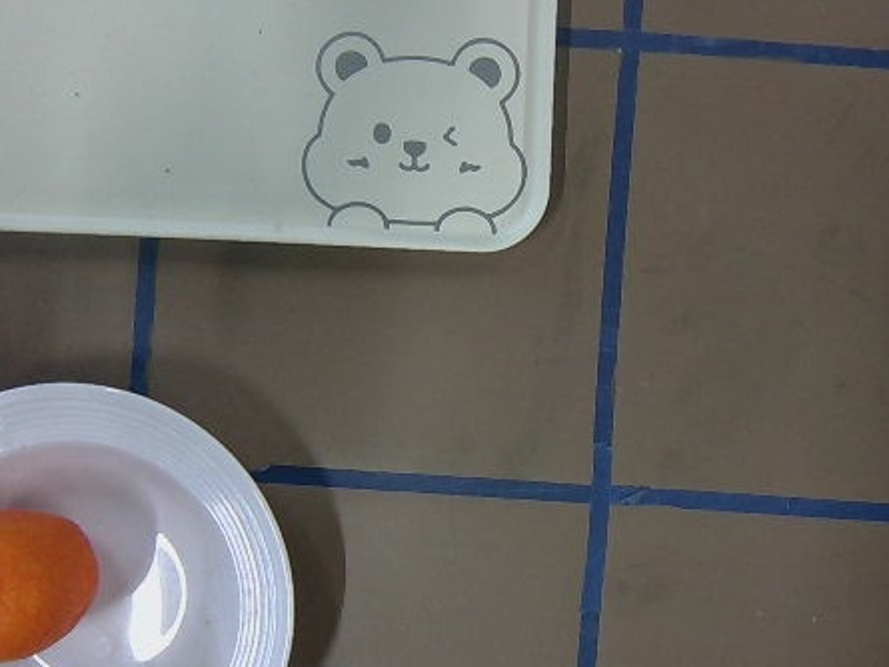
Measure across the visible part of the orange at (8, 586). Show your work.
True size ≈ 7.1 cm
Opposite edges: (8, 510), (8, 660)
Size in the image = 660 − 510 = 150 px
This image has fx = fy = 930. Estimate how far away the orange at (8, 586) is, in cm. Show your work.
Depth = focal length × true size / size in the image = 930 × 7.1 / 150 = 44.0 cm
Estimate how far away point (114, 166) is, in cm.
48.7
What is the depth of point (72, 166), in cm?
48.7
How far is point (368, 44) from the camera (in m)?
0.488
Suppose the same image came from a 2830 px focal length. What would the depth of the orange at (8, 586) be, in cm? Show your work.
Depth = focal length × true size / size in the image = 2830 × 7.1 / 150 = 134.0 cm
